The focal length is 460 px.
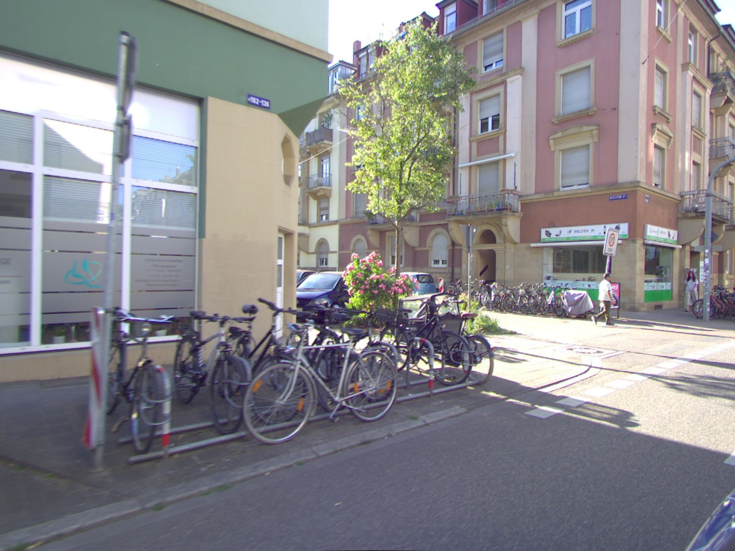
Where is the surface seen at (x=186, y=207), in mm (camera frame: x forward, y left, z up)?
(7097, 2793, 1013)

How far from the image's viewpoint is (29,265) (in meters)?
5.84

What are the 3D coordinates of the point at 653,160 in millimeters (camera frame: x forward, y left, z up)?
(18735, -11902, 4615)

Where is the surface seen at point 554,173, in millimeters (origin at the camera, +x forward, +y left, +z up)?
(20704, -8594, 4510)

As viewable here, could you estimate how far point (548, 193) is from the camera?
20.8 m

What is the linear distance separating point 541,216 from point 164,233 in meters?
18.3

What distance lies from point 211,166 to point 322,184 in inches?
1074

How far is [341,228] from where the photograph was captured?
1322 inches

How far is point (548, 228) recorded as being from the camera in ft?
68.3

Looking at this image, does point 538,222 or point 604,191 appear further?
point 538,222

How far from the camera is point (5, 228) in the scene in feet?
18.8

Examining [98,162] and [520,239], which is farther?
[520,239]

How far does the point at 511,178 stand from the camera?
869 inches

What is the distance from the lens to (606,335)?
11156 millimetres

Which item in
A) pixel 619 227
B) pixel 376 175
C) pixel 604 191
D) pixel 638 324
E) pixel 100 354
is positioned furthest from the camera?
pixel 604 191

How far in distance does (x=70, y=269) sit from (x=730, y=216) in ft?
89.4

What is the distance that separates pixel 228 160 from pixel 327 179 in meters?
28.7

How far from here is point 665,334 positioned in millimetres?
11351

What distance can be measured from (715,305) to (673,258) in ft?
18.9

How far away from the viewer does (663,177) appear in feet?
65.6

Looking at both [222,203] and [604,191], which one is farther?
[604,191]

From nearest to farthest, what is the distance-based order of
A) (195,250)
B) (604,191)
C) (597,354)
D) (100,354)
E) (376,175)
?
(100,354) < (195,250) < (597,354) < (376,175) < (604,191)

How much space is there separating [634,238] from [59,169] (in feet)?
62.4
